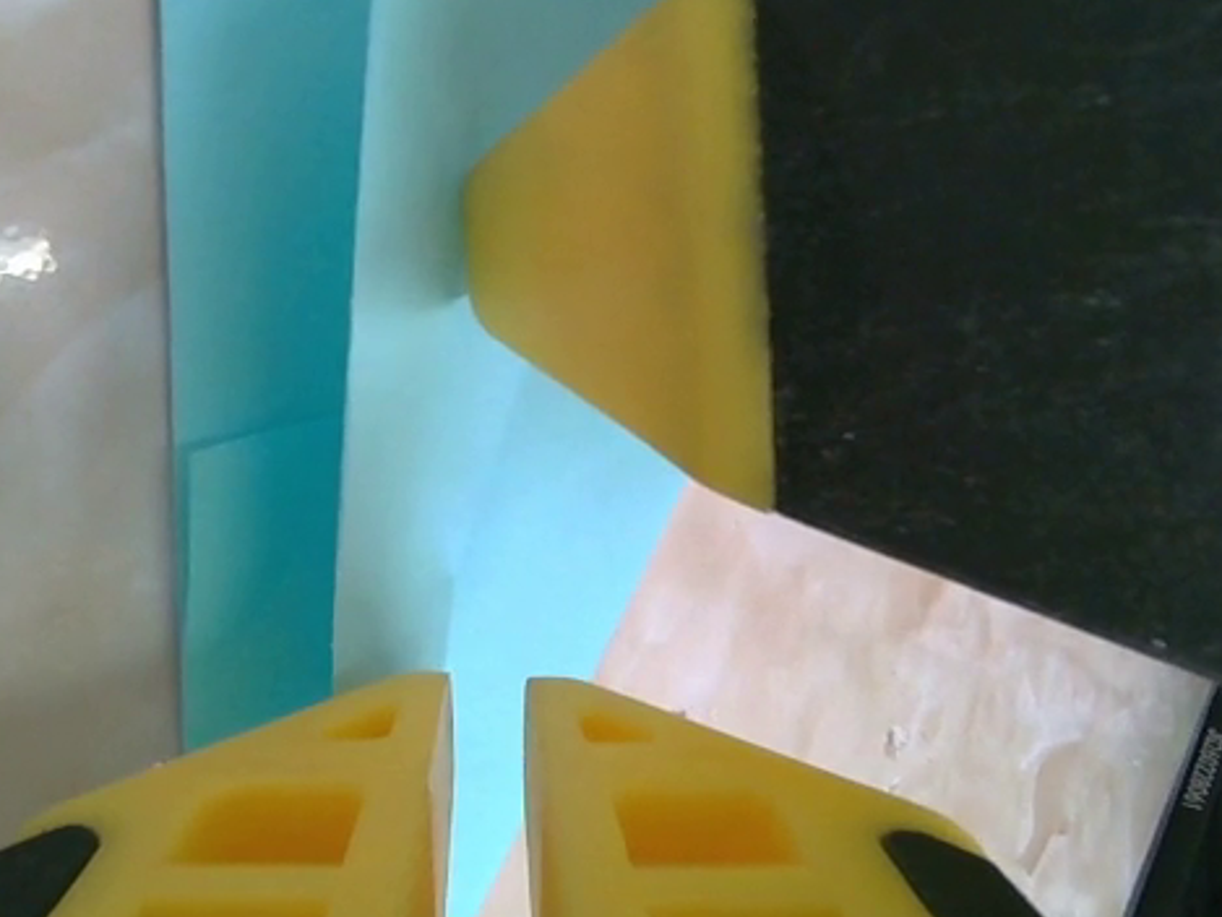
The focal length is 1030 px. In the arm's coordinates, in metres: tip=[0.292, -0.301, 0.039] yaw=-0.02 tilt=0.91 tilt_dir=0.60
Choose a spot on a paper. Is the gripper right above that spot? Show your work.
Paper: pixel (504, 511)
Going straight down, the gripper lands at: (333, 671)
Offset right in the picture ≈ 0.025 m
Offset up in the picture ≈ 0.014 m
Picture right, in the arm's axes = (cos(yaw), sin(yaw)) = (cos(-0.02), sin(-0.02)) = (1.000, -0.020)
Picture up, in the arm's axes = (-sin(yaw), cos(yaw)) = (0.020, 1.000)
Move = offset right * picture right + offset up * picture up = 0.025 * (1.000, -0.020) + 0.014 * (0.020, 1.000) = (0.025, 0.013) m
New position = tip + move = (0.292, -0.301) + (0.025, 0.013) = (0.317, -0.288) m
Length of the move = sqrt(0.025^2 + 0.013^2) = 0.028 m
Lined up (within 0.02 m)? 0.028 >= 0.02, so no
